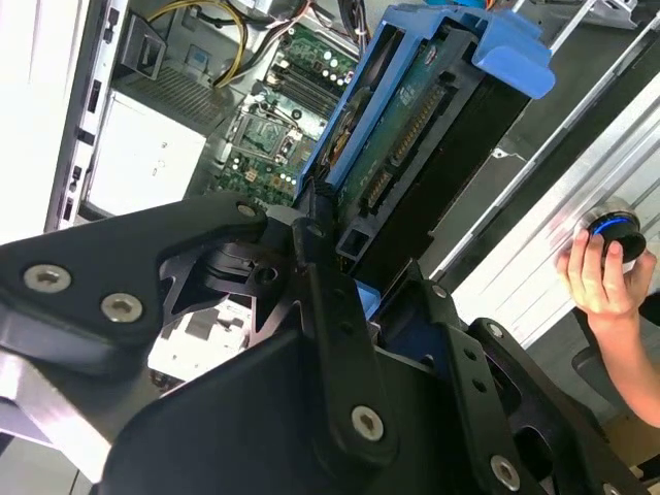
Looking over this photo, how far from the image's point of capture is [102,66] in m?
0.297

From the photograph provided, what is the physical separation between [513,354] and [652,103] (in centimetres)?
49.9

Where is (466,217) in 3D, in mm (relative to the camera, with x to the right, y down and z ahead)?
(129, -27, 382)

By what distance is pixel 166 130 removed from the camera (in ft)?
1.087

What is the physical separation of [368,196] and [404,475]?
0.074 metres

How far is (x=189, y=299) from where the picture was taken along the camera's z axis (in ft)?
0.333

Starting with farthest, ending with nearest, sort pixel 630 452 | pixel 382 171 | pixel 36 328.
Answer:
pixel 630 452 > pixel 382 171 > pixel 36 328

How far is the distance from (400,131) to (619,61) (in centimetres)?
26.4

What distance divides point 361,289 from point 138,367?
7.2 cm

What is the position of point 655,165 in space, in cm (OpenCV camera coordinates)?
(39.4, -9.6, 48.7)

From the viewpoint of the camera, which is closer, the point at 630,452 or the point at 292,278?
the point at 292,278

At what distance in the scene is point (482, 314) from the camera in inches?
24.50

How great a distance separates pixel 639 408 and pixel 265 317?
2.700 feet

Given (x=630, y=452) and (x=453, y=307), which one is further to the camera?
(x=630, y=452)

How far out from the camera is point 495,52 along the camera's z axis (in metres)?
0.090

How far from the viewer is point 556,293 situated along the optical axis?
0.594 meters

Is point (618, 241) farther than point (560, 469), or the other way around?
point (618, 241)

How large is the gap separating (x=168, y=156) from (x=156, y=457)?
327mm

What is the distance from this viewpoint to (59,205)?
361mm

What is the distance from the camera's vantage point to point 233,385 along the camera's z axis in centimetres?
6.7

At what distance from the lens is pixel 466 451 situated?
6.9 cm

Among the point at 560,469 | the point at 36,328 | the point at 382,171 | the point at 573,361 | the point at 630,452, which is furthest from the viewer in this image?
the point at 630,452

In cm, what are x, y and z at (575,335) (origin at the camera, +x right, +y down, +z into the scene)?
(104.0, 37.8, 170.0)
